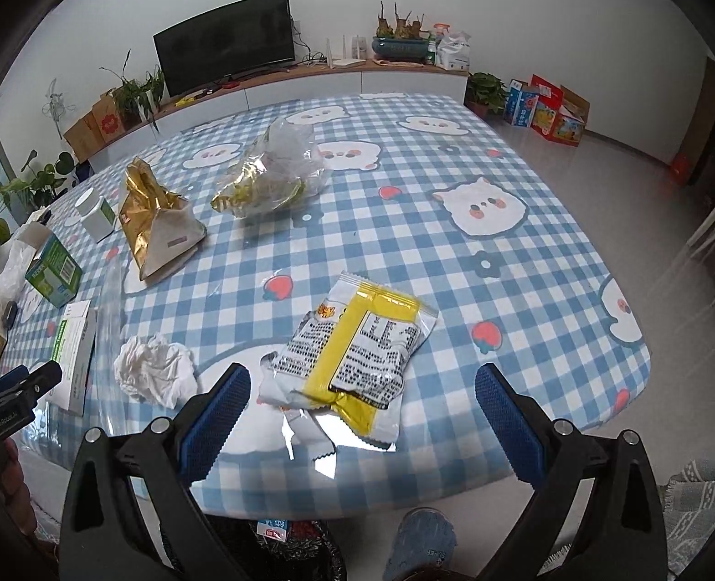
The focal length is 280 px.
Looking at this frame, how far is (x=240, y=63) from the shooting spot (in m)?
0.999

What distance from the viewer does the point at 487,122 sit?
1469mm

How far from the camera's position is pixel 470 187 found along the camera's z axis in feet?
0.910

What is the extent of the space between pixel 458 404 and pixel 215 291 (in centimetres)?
20.2

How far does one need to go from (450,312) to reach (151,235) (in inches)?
9.83

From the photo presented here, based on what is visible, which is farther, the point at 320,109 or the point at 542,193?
the point at 320,109

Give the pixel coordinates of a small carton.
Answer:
[273,527]

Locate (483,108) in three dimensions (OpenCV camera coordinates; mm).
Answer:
(741, -1090, 1296)

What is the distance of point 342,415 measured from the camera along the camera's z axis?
5.40 inches

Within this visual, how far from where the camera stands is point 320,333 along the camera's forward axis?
16.5 centimetres

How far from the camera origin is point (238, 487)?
0.131 metres

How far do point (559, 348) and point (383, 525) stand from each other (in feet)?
1.761

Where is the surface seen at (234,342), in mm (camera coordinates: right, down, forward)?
(-88, 37, 187)

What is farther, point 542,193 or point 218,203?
point 542,193

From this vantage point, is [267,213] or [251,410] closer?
[251,410]

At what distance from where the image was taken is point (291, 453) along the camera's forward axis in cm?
14.5

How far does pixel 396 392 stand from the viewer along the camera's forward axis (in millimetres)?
145

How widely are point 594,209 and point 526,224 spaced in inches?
52.77
